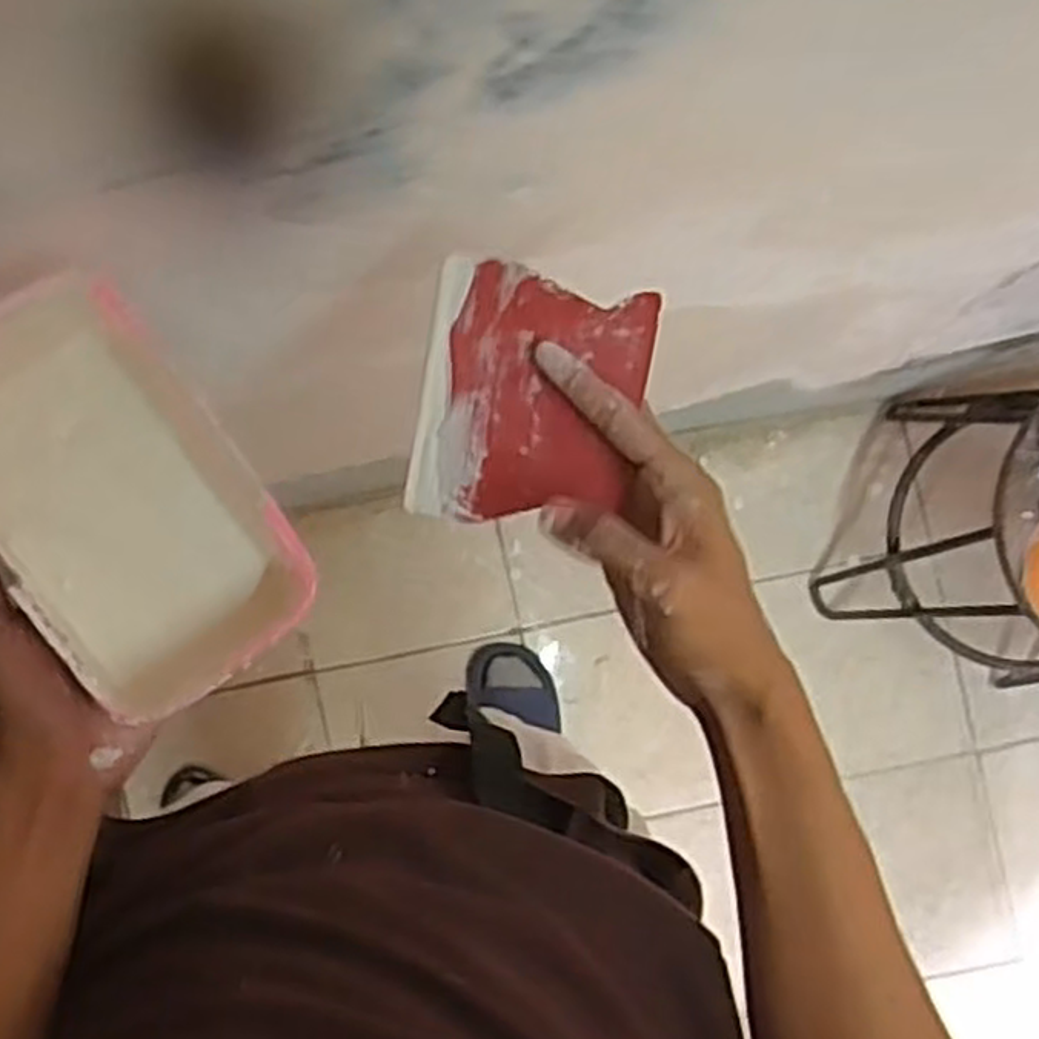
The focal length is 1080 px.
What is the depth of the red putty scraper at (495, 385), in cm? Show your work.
Endpoints: (519, 265), (472, 523)
Physical size ≈ 12.4 cm
Size in the image = √((519 - 472)² + (523 - 265)²) = 262 px
Distance from the camera = focal length × physical size / size in the image = 1080 × 12.4 / 262 = 51.1 cm
